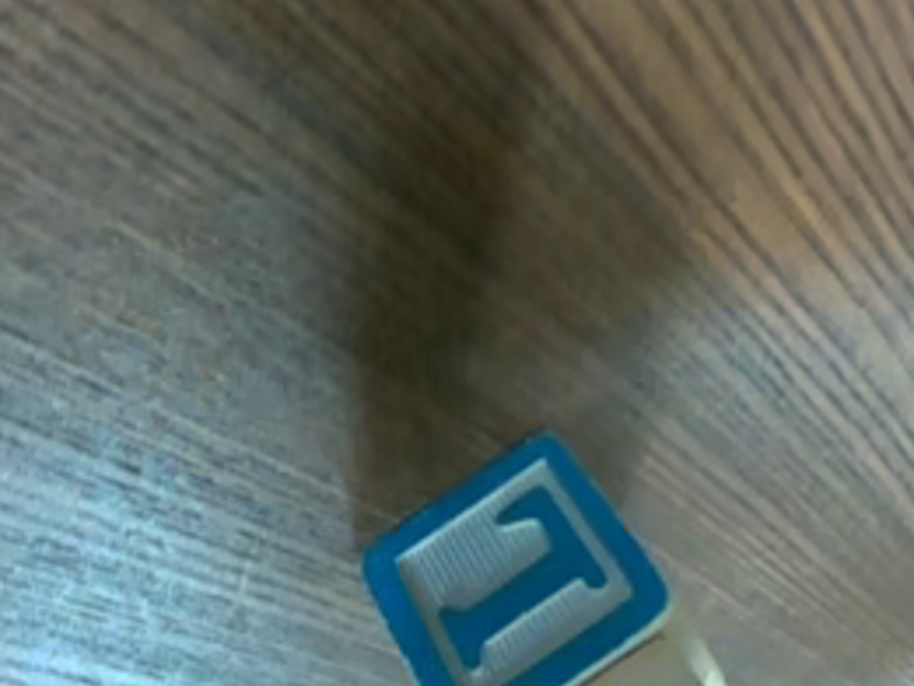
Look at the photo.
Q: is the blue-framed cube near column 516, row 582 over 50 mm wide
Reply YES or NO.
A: NO.
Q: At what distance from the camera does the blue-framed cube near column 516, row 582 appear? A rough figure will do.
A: 130 mm.
